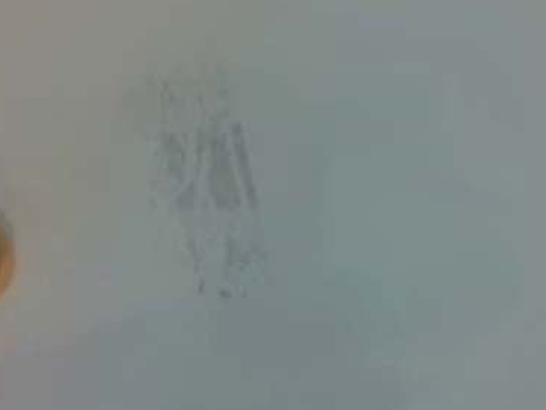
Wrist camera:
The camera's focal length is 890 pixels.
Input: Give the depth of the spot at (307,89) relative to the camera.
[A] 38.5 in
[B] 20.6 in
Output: [B]
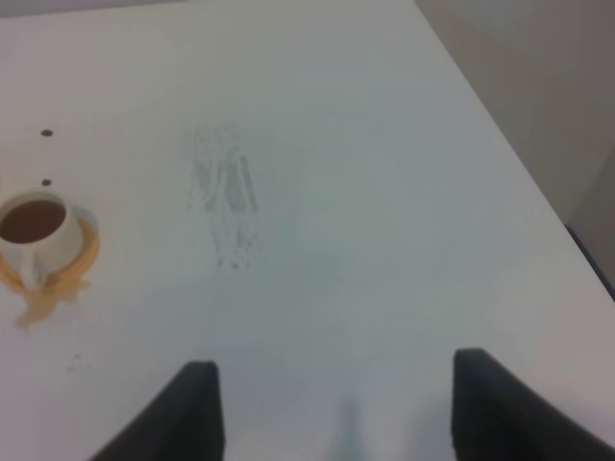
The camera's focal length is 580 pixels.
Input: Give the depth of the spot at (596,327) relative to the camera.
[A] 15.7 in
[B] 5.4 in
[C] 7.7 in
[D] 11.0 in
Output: [A]
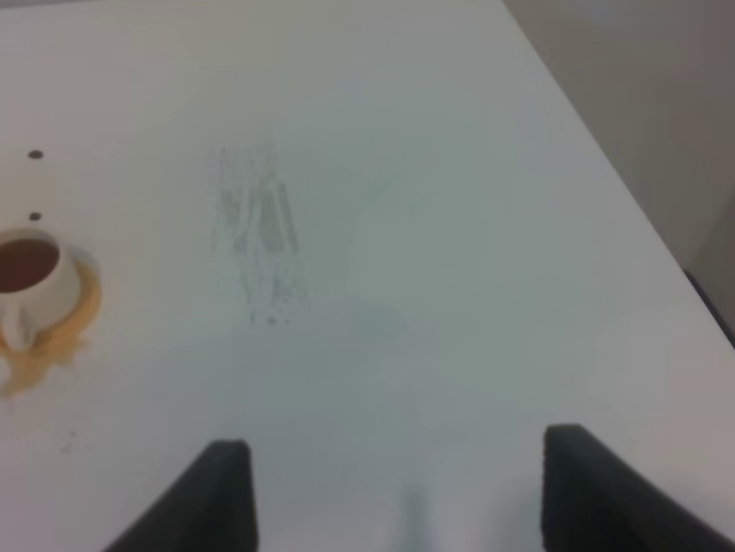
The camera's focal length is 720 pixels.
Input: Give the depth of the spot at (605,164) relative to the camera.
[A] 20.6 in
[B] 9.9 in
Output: [A]
